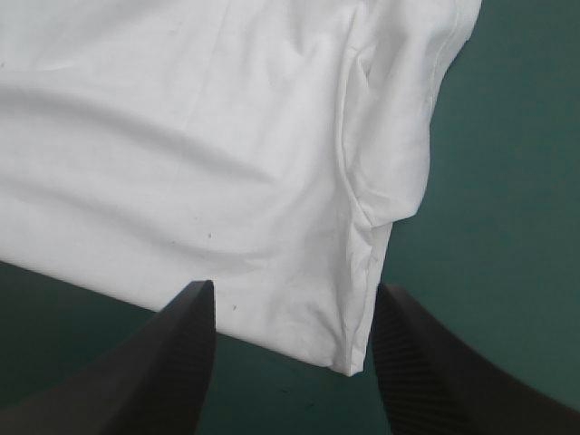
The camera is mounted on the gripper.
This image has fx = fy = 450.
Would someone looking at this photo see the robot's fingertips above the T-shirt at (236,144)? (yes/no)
No.
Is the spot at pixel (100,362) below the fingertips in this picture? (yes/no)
Yes.
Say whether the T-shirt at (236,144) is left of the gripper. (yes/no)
yes
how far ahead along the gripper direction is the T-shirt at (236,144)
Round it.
8 in ahead.
